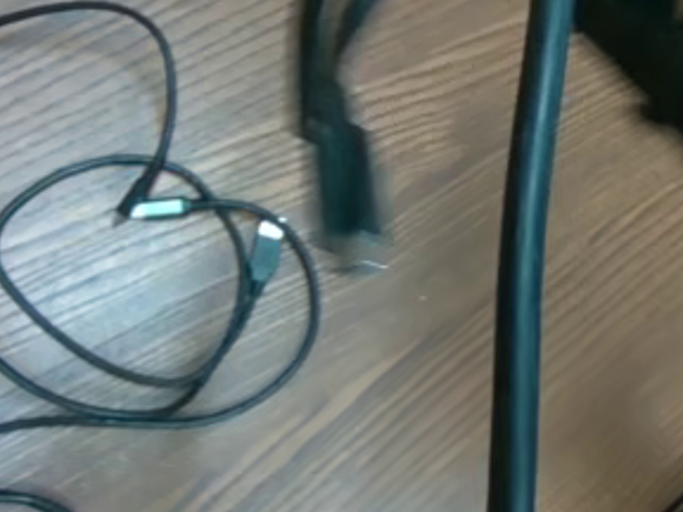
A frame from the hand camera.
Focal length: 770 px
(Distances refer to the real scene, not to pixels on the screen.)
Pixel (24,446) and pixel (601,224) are 39 cm apart.
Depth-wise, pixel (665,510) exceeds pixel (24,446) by 9 cm.
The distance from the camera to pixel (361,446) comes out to 48 cm.
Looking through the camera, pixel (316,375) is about 48 cm away.
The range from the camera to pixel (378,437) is 48 cm.
